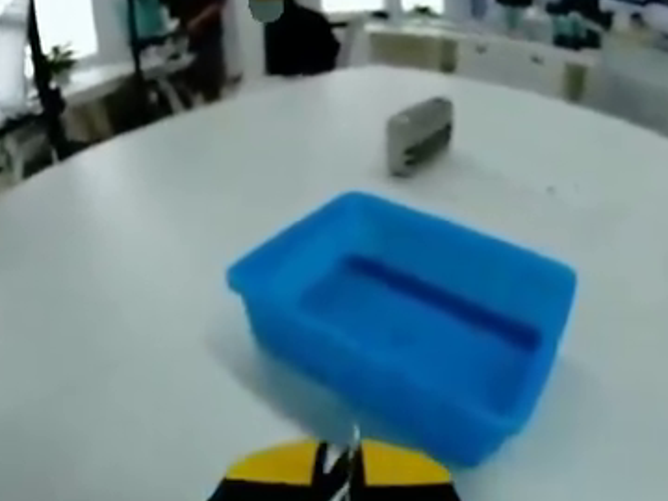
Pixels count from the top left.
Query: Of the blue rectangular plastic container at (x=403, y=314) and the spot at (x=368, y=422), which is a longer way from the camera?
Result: Farther: the blue rectangular plastic container at (x=403, y=314)
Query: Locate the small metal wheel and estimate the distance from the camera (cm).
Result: No small metal wheel in view, so I can't say.
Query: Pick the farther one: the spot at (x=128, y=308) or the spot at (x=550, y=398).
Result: The spot at (x=128, y=308), it's more distant.
